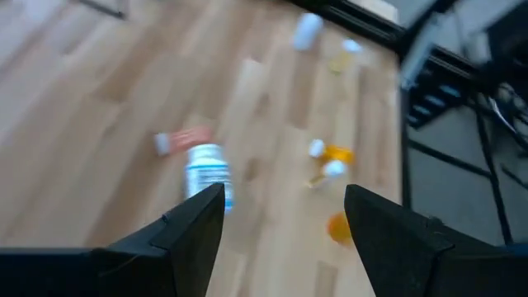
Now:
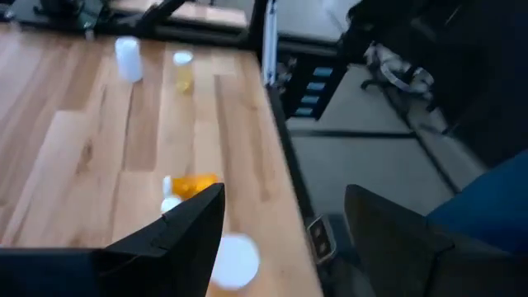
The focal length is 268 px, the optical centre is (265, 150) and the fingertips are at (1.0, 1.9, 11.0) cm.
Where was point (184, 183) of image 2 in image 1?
[326, 149]
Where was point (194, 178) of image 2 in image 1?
[334, 147]
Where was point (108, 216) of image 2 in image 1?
[273, 154]
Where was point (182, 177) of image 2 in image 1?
[326, 144]
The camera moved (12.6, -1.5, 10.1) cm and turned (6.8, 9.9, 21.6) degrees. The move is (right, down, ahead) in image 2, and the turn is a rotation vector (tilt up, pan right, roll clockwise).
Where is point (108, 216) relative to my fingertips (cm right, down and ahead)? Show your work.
In image 1: (273, 154)
Lens distortion: small
Without the rotation = (273, 154) rotated by (-6.8, -9.9, -21.6) degrees = (234, 191)
Parallax in x = 234 - 108 = 126 px
Pixels from centre = 234 - 265 = -31 px
Depth = (focal length * move right - pixels from centre * move ahead) / parallax = (268 * 12.6 - (-31) * 10.1) / 126 = (3376.8 - (-313.1)) / 126 = 3689.9 / 126 = 29.3 cm
Right of the camera ~ -17.4 cm
Down from the camera ~ 7.3 cm
Offset = (right, down, depth) - fingertips = (-17.4, 7.3, 29.3) - (1.0, 1.9, 11.0) = (-18.4, 5.4, 18.3) cm
Between the fingers? no
